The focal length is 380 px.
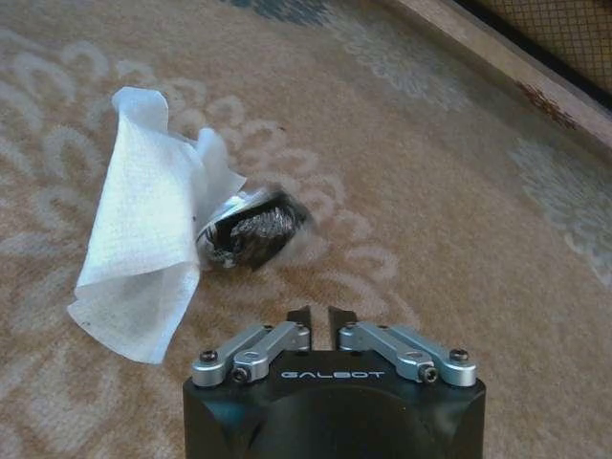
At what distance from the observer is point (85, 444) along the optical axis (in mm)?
167

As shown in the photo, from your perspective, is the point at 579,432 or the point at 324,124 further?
the point at 324,124

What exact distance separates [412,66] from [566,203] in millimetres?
365

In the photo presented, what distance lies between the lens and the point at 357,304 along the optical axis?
0.288 m

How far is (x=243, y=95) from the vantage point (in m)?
0.399

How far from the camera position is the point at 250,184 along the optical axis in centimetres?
32.0

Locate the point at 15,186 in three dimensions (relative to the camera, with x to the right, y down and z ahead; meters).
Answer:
(-0.176, -0.028, 0.228)

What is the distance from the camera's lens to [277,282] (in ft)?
0.883

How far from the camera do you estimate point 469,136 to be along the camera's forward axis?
2.007ft

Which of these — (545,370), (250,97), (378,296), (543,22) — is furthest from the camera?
(543,22)

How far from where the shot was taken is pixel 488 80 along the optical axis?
2.930ft

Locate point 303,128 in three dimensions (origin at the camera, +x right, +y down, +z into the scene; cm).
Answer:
(0.2, -11.3, 40.8)

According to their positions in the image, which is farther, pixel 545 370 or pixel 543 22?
pixel 543 22

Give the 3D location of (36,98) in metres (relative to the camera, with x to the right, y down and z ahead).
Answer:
(-0.198, -0.101, 0.277)

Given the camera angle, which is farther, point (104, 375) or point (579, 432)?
point (579, 432)

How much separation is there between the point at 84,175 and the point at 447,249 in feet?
1.087

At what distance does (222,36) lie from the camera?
0.459 m

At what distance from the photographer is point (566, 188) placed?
25.99 inches

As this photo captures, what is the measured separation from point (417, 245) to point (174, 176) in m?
0.240

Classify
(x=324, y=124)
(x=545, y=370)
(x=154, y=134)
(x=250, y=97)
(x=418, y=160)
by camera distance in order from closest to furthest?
(x=154, y=134)
(x=545, y=370)
(x=250, y=97)
(x=324, y=124)
(x=418, y=160)

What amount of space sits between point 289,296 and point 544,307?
0.989 ft

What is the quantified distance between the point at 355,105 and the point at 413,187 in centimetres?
14.7

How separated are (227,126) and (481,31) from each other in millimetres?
1328
